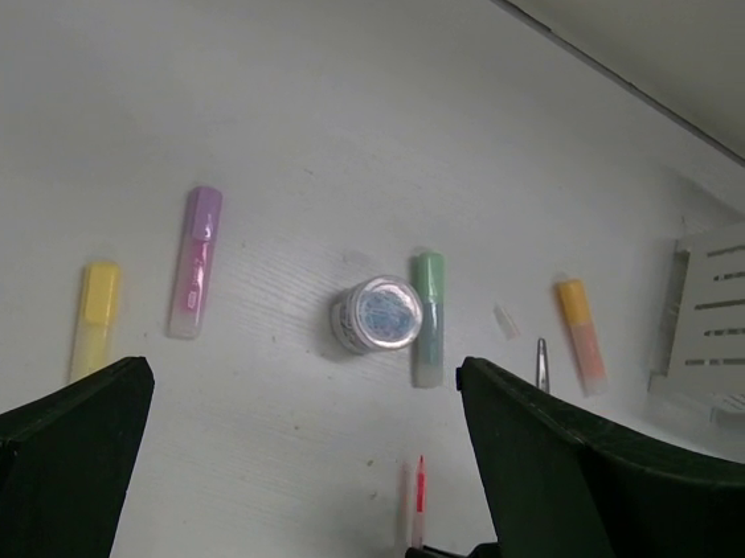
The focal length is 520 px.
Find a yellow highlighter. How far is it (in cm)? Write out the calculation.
Pixel: (102, 277)
Edge pixels: (78, 320), (112, 325)
Size in the image = √((112 − 78)² + (325 − 320)²) = 34 px
Actual size ≈ 2.3 cm
Depth = focal length × actual size / size in the image = 520 × 2.3 / 34 = 35.2 cm
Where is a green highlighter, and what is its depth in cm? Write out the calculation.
Pixel: (429, 263)
Edge pixels: (428, 388), (430, 251)
Size in the image = √((430 − 428)² + (388 − 251)²) = 137 px
Actual size ≈ 12.0 cm
Depth = focal length × actual size / size in the image = 520 × 12.0 / 137 = 45.5 cm
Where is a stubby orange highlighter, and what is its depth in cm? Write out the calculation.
Pixel: (573, 294)
Edge pixels: (568, 279), (599, 393)
Size in the image = √((599 − 568)² + (393 − 279)²) = 118 px
Actual size ≈ 11.8 cm
Depth = focal length × actual size / size in the image = 520 × 11.8 / 118 = 52.0 cm
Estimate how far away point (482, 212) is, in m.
0.502
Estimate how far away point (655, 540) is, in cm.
6.3
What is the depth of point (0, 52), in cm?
37.3
